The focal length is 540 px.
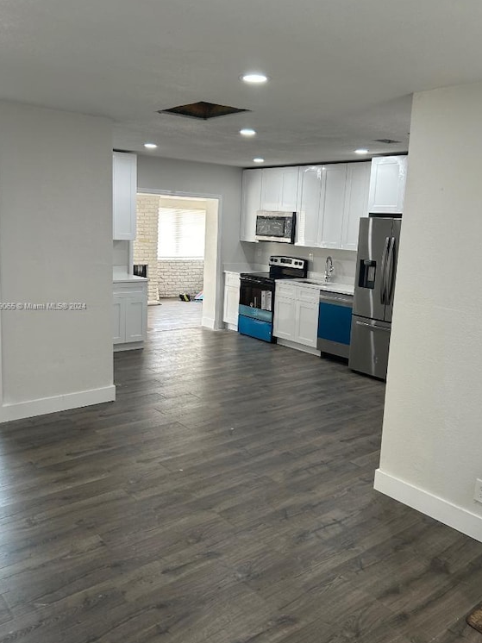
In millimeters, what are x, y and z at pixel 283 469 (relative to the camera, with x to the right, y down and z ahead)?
(295, 1028, 3760)

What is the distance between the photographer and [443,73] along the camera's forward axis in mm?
2633

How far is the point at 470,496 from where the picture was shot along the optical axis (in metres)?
3.01

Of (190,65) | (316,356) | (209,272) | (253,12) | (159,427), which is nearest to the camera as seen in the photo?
(253,12)

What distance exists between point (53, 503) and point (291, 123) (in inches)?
127

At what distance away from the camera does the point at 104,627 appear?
2.28 metres

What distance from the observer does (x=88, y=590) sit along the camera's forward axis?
2486 millimetres

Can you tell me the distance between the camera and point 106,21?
216 cm

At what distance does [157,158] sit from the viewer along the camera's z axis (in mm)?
7234

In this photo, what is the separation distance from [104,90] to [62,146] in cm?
104

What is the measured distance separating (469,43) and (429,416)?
6.52ft

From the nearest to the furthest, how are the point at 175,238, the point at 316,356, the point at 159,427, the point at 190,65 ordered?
the point at 190,65 < the point at 159,427 < the point at 316,356 < the point at 175,238

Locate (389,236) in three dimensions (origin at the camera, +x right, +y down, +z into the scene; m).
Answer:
(1.55, -0.89, 5.55)

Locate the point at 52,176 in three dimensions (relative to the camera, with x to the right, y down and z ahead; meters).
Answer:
(-1.50, -1.15, 4.26)

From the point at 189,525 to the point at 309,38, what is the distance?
99.7 inches

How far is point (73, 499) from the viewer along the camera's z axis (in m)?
3.25

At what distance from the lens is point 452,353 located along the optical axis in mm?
3014

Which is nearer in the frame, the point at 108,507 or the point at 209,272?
the point at 108,507

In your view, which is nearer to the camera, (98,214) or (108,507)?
(108,507)

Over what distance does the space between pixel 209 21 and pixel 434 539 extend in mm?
2826

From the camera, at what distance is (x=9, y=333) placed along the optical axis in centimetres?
424

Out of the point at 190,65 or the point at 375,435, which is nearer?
the point at 190,65

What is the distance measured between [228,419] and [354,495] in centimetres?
147
